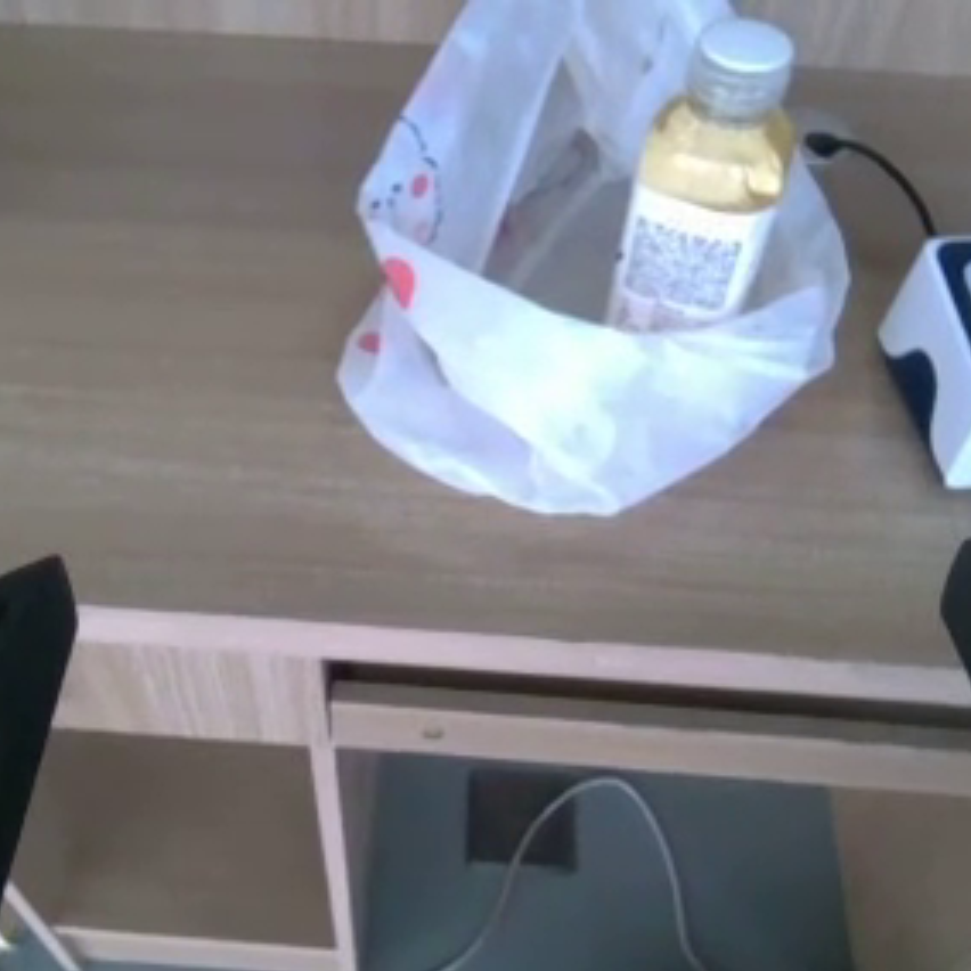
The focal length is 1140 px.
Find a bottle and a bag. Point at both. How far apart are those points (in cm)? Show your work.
Bottle: pixel (716, 169), depth ≈ 45.2 cm
Bag: pixel (555, 411), depth ≈ 47.5 cm
Gap in the image plane ≈ 11.2 cm
Depth gap = 47.5 − 45.2 = 2.3 cm
Total distance = √(gap in the image plane² + depth gap²) = √(11.2² + 2.3²) = 11.4 cm
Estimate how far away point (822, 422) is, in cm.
56.6
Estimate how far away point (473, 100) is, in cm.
56.4
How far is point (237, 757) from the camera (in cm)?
110.2
